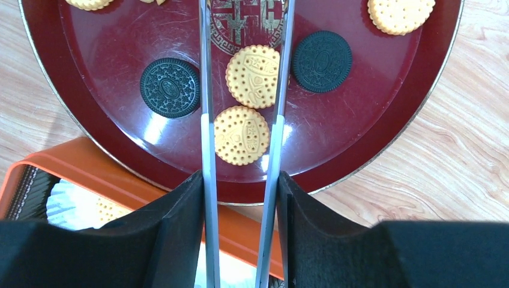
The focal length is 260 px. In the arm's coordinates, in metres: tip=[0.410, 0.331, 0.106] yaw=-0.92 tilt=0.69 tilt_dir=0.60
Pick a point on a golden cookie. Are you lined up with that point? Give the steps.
Golden cookie: pixel (240, 133)
Spot straight below the gripper: (242, 152)
Error right in the picture: about -0.001 m
Error up in the picture: about 0.017 m
Picture right, in the arm's axes = (cos(yaw), sin(yaw)) = (cos(-0.92), sin(-0.92)) = (0.606, -0.796)
Picture up, in the arm's axes = (-sin(yaw), cos(yaw)) = (0.796, 0.606)
Move = error right * picture right + error up * picture up = -0.001 * (0.606, -0.796) + 0.017 * (0.796, 0.606) = (0.013, 0.011) m
Goal = tip + move = (0.410, 0.331) + (0.013, 0.011) = (0.423, 0.342) m
Length of the move = sqrt(0.013^2 + 0.011^2) = 0.017 m
Lined up (within 0.02 m)? 0.017 < 0.02, so yes
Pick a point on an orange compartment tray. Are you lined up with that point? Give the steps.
Orange compartment tray: pixel (75, 160)
Spot straight below the gripper: (242, 152)
Error right in the picture: about -0.119 m
Error up in the picture: about 0.001 m
Picture right, in the arm's axes = (cos(yaw), sin(yaw)) = (cos(-0.92), sin(-0.92)) = (0.606, -0.796)
Picture up, in the arm's axes = (-sin(yaw), cos(yaw)) = (0.796, 0.606)
Move = error right * picture right + error up * picture up = -0.119 * (0.606, -0.796) + 0.001 * (0.796, 0.606) = (-0.071, 0.095) m
Goal = tip + move = (0.410, 0.331) + (-0.071, 0.095) = (0.339, 0.426) m
Length of the move = sqrt((-0.071)^2 + 0.095^2) = 0.119 m
Lined up (within 0.02 m)? 0.119 >= 0.02, so no
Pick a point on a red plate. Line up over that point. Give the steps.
Red plate: pixel (98, 46)
Spot straight below the gripper: (242, 152)
Error right in the picture: about -0.112 m
Error up in the picture: about 0.084 m
Picture right, in the arm's axes = (cos(yaw), sin(yaw)) = (cos(-0.92), sin(-0.92)) = (0.606, -0.796)
Picture up, in the arm's axes = (-sin(yaw), cos(yaw)) = (0.796, 0.606)
Move = error right * picture right + error up * picture up = -0.112 * (0.606, -0.796) + 0.084 * (0.796, 0.606) = (-0.001, 0.140) m
Goal = tip + move = (0.410, 0.331) + (-0.001, 0.140) = (0.409, 0.471) m
Length of the move = sqrt((-0.001)^2 + 0.140^2) = 0.140 m
Already lined up (within 0.02 m)? 0.140 >= 0.02, so no
